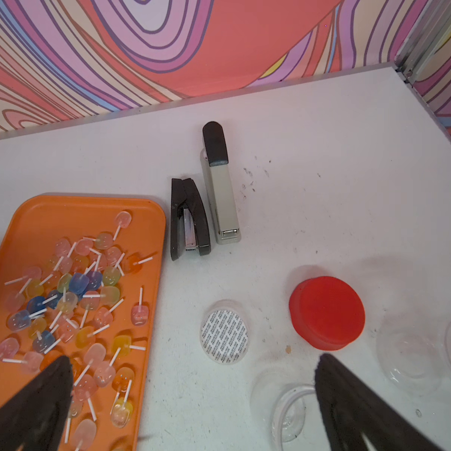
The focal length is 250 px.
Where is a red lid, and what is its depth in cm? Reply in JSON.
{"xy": [326, 312], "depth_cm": 26.1}
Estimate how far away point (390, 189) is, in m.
0.35
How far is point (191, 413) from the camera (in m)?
0.26
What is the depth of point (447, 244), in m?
0.31
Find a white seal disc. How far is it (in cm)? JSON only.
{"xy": [224, 330], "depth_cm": 28.8}
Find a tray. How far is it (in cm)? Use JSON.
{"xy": [89, 207], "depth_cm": 36.8}
